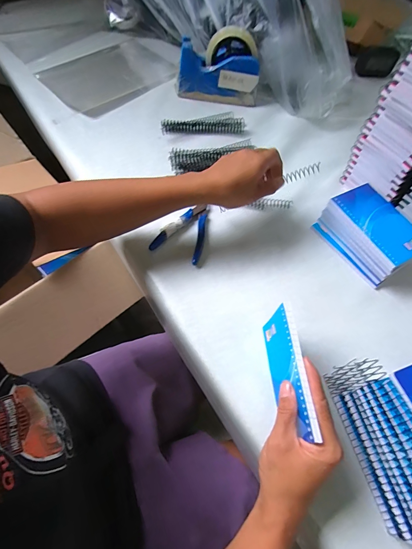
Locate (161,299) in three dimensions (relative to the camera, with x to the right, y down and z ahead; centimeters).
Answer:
(-5.8, 3.3, 38.4)

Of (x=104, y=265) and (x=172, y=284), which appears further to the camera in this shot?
(x=104, y=265)

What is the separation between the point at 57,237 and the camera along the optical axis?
1.137 feet

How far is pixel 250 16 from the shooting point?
522mm

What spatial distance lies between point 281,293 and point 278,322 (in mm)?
90

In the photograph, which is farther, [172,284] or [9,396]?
[172,284]

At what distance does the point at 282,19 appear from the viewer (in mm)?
499

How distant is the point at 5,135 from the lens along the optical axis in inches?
24.88

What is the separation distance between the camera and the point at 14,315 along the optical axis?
0.50 meters

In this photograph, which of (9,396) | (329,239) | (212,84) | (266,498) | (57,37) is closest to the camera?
(9,396)

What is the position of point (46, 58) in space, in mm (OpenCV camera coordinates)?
(-321, -434, 593)

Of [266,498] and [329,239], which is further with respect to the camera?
[329,239]

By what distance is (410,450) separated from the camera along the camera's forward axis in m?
0.26

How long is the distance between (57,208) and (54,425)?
0.22 meters

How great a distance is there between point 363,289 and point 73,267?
486 mm

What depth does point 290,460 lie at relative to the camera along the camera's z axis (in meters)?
0.26

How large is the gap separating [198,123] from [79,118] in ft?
0.72

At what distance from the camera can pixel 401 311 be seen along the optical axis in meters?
0.41

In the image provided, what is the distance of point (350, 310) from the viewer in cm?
40.5

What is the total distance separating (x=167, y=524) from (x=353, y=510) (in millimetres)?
205

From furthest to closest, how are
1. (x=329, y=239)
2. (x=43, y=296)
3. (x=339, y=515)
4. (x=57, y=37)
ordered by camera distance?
(x=57, y=37)
(x=43, y=296)
(x=329, y=239)
(x=339, y=515)

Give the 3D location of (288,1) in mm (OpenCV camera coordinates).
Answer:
(134, -441, 476)

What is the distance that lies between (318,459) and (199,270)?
25.0cm
